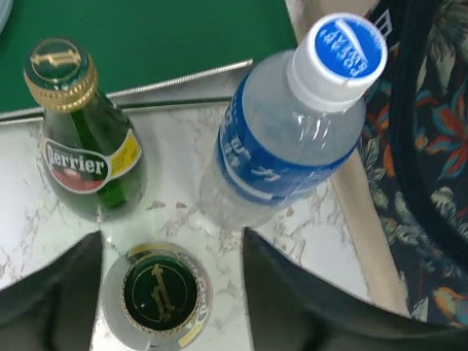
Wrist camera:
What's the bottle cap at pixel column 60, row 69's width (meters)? 0.026 meters
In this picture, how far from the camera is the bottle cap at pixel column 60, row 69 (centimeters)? 15.5 centimeters
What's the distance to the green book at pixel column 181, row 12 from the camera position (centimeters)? 31.2 centimeters
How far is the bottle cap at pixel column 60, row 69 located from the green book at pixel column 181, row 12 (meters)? 0.189 meters
